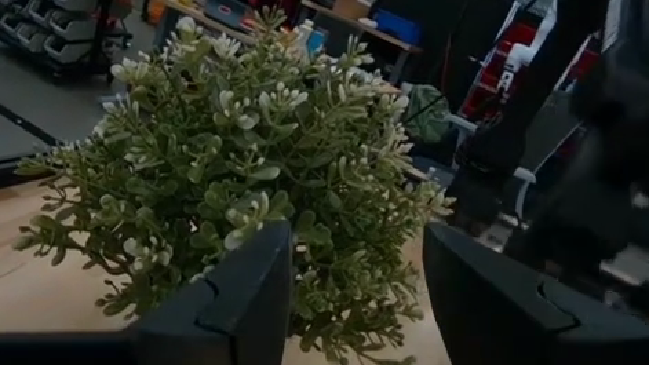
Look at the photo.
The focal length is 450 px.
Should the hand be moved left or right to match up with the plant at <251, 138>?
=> left
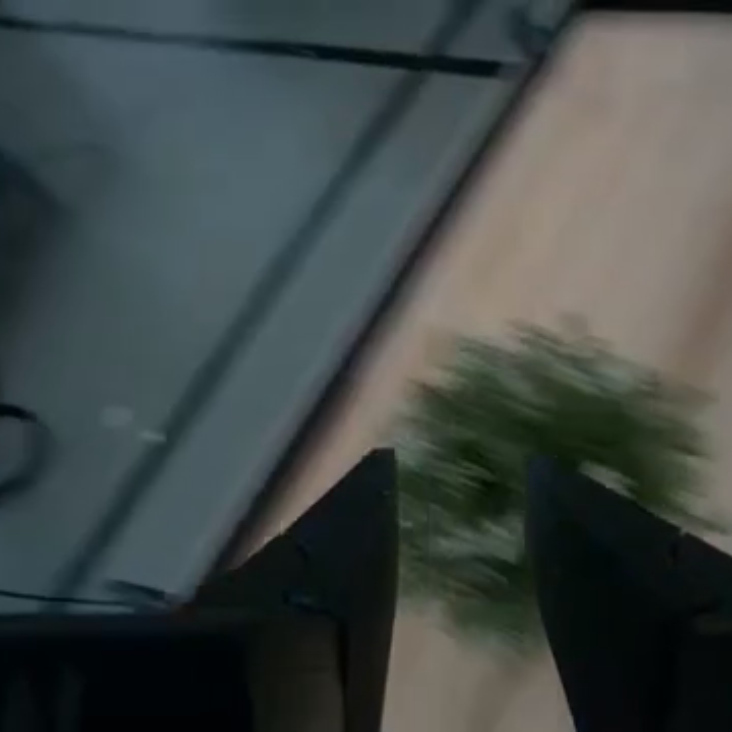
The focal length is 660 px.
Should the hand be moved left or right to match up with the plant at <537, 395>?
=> right
